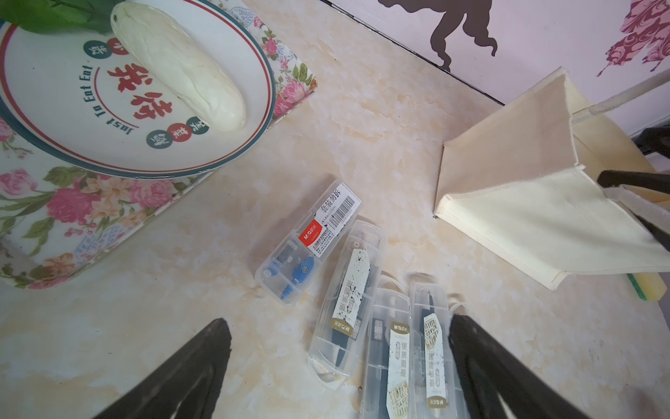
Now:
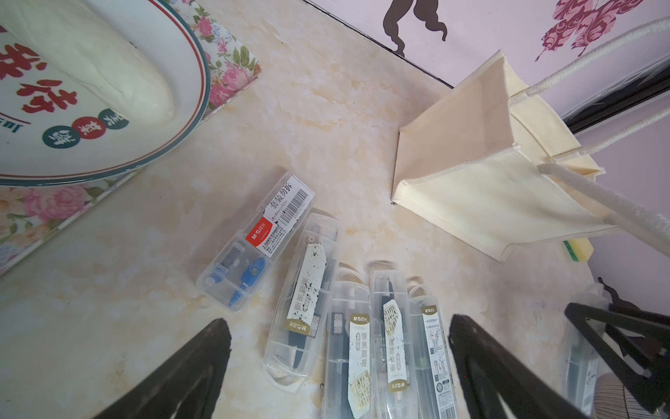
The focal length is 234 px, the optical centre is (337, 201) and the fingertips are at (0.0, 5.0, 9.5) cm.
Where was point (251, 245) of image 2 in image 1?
[303, 245]
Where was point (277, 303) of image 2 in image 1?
[322, 302]
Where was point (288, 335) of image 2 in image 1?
[331, 334]
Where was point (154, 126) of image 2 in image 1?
[229, 132]
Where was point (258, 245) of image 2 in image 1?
[309, 245]
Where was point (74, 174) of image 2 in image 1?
[166, 171]
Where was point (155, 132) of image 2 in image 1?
[229, 138]
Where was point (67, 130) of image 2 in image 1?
[163, 133]
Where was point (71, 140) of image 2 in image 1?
[166, 142]
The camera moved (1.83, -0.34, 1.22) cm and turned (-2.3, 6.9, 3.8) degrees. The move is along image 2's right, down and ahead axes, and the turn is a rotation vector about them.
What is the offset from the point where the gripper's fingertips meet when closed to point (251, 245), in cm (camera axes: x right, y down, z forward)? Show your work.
Match in image 1: (303, 245)
Lens distortion: small
Without the rotation = (303, 245) rotated by (2.3, -6.9, -3.8) degrees = (277, 239)
Shift in x = 277 - 251 = 26 px
Pixels from centre = 277 - 337 = -60 px
Depth = (focal length * move right - pixels from centre * move ahead) / shift = (234 * 1.83 - (-60) * 1.22) / 26 = (428.22 - (-73.2)) / 26 = 501.42 / 26 = 19.3 cm
Right of the camera: about -7.1 cm
Down from the camera: about 3.4 cm
Offset = (right, down, depth) - fingertips = (-7.1, 3.4, 19.3) - (0.0, 5.0, 9.5) = (-7.1, -1.6, 9.8) cm
Would the fingertips close on that exact spot? no
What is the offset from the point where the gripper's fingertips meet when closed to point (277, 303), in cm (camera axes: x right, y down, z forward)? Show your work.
Match in image 1: (322, 302)
Lens distortion: small
Without the rotation = (322, 302) rotated by (2.3, -6.9, -3.8) degrees = (300, 294)
Shift in x = 300 - 277 = 23 px
Pixels from centre = 300 - 337 = -37 px
Depth = (focal length * move right - pixels from centre * move ahead) / shift = (234 * 1.83 - (-37) * 1.22) / 23 = (428.22 - (-45.14)) / 23 = 473.36 / 23 = 20.6 cm
Right of the camera: about -5.3 cm
Down from the camera: about 8.5 cm
Offset = (right, down, depth) - fingertips = (-5.3, 8.5, 20.6) - (0.0, 5.0, 9.5) = (-5.3, 3.5, 11.1) cm
Would the fingertips close on that exact spot? no
